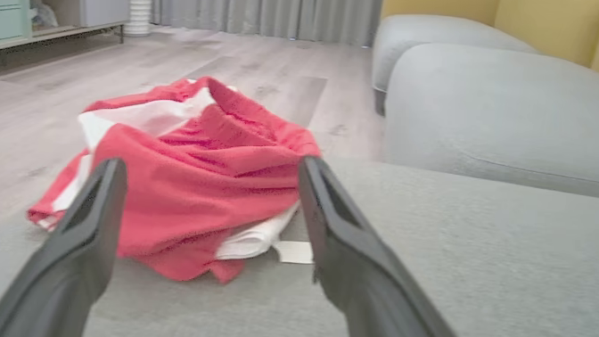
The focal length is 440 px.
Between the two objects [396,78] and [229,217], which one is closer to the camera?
[229,217]

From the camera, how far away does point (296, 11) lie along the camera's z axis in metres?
3.699

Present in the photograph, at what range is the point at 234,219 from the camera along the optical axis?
0.910 feet

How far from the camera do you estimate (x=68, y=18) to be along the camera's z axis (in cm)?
236.4

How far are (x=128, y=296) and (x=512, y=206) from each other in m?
0.349

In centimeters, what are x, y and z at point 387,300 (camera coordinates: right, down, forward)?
(1.3, 2.0, 7.3)

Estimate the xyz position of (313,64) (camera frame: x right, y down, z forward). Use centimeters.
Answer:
(8.3, -66.6, 282.5)

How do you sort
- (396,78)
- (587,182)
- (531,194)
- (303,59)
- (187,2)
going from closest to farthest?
1. (531,194)
2. (587,182)
3. (396,78)
4. (303,59)
5. (187,2)

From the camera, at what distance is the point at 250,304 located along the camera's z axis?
276 millimetres

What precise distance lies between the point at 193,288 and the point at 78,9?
102.67 inches

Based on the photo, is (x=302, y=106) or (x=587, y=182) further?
(x=302, y=106)

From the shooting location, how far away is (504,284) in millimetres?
326

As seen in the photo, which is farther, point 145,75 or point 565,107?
point 145,75

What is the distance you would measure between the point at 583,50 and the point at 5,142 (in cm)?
197.7

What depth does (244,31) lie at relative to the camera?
12.463ft

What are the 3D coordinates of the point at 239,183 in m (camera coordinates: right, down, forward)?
(-0.040, 0.010, 0.287)

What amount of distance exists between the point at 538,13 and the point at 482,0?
69.5cm

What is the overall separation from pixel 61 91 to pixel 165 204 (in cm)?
183.0

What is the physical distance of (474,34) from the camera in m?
1.988

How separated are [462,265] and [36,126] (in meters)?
1.488

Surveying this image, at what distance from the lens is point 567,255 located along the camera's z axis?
1.210 ft

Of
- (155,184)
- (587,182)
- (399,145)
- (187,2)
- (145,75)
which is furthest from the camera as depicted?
(187,2)

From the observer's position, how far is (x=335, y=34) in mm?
3740
